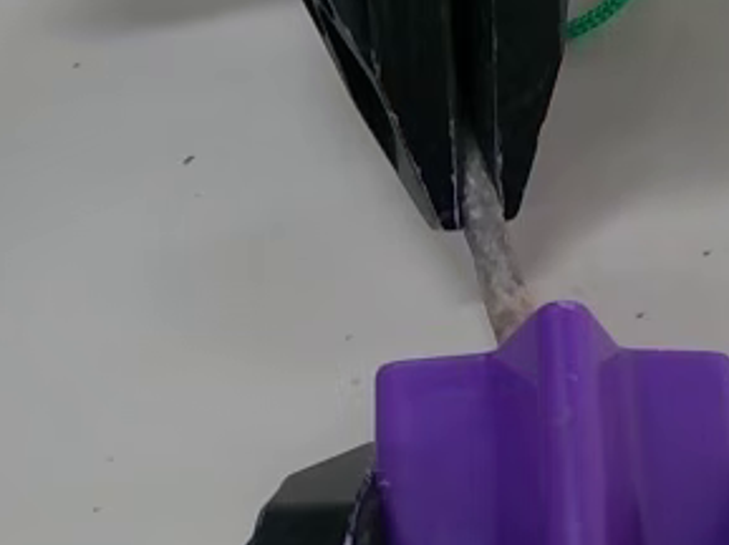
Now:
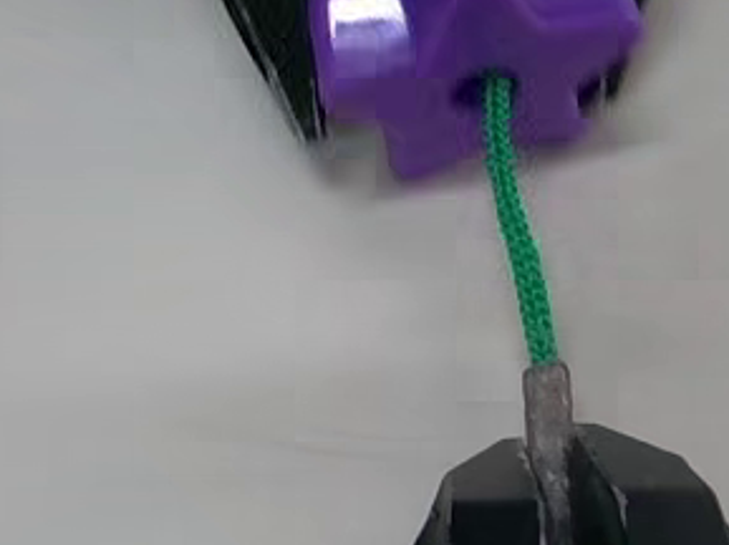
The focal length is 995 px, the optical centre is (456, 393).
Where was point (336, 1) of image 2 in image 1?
moved
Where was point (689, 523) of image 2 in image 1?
on the gripper
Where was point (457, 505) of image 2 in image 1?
on the gripper
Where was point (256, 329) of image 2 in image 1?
out of view
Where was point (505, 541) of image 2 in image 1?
on the gripper
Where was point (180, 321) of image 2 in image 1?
out of view
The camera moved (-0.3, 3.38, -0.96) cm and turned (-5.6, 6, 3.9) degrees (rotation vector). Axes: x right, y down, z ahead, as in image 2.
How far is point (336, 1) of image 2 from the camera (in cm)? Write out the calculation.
Same point in image 1: it moved, so can't triangulate
Estimated depth ≈ 9.8 cm
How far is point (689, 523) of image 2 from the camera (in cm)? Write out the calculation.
Same point in image 1: it moves with the camera, so can't triangulate
Estimated depth ≈ 7.6 cm
